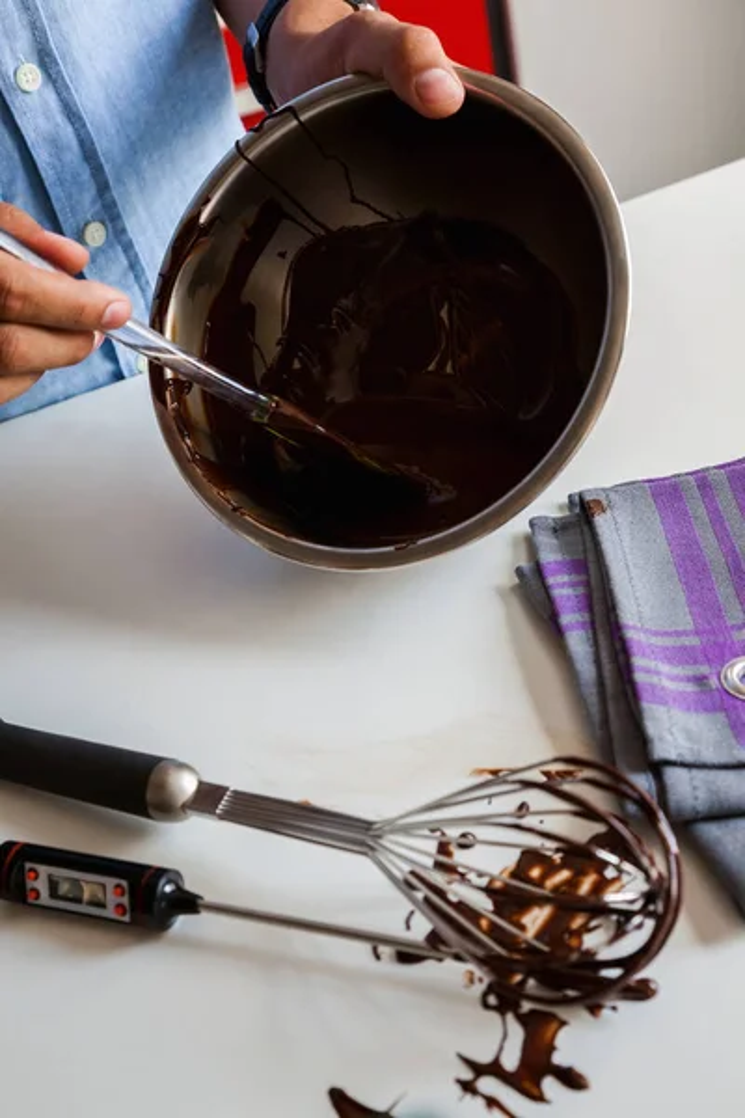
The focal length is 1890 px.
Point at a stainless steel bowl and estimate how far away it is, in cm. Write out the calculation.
Location: (405, 181)
Edge pixels: (155, 397), (587, 151)
Apparent size = √((587 − 155)² + (397 − 151)²) = 497 px
Actual size ≈ 21.5 cm
Depth = focal length × actual size ÷ apparent size = 1890 × 21.5 ÷ 497 = 81.8 cm
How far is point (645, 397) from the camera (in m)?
0.880
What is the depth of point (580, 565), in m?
0.794
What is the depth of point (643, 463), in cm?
84.9
